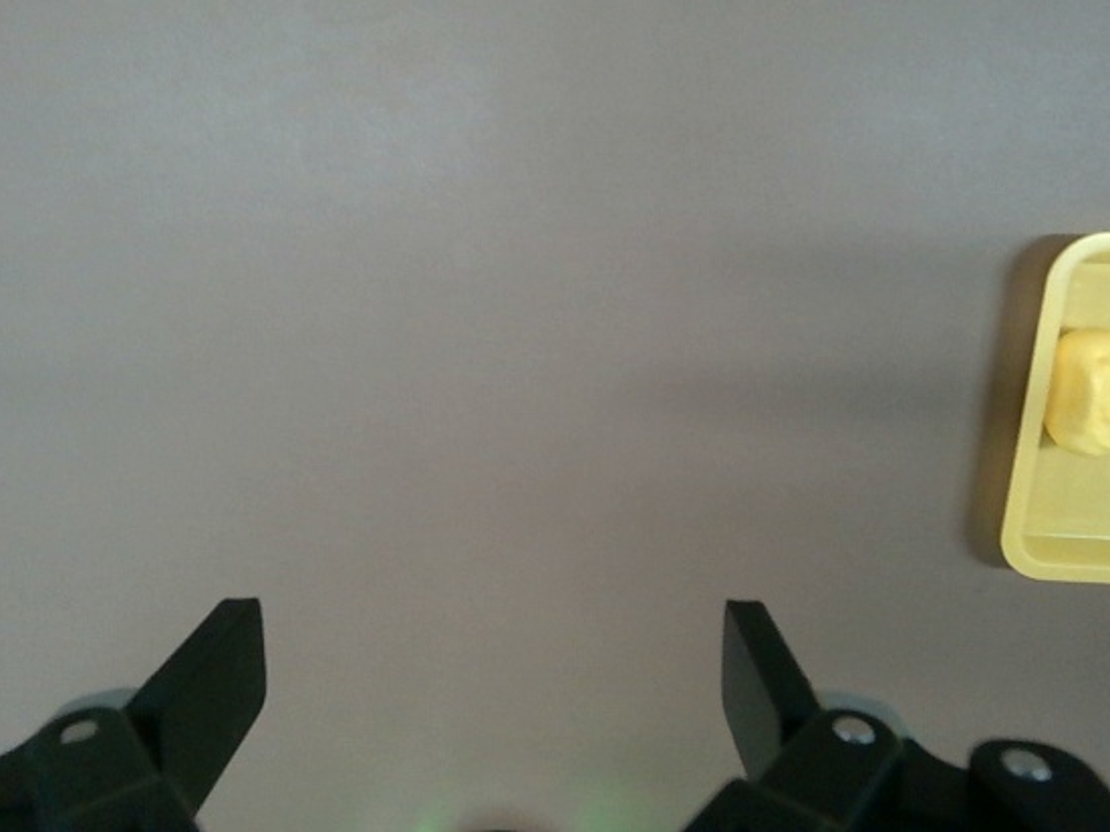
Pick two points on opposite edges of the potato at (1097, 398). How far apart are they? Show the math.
Actual size ≈ 8.8 cm
Edges: (1088, 456), (1109, 331)
Size in the image = √((1109 - 1088)² + (456 - 331)²) = 127 px
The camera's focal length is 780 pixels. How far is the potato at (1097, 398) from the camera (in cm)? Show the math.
Distance = focal length · actual size / size in the image = 780 · 8.8 / 127 = 54.0 cm
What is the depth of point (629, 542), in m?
0.615
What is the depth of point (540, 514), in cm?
61.5
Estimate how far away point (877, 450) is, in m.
0.590
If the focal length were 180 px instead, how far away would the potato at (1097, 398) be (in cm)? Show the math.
Distance = focal length · actual size / size in the image = 180 · 8.8 / 127 = 12.5 cm
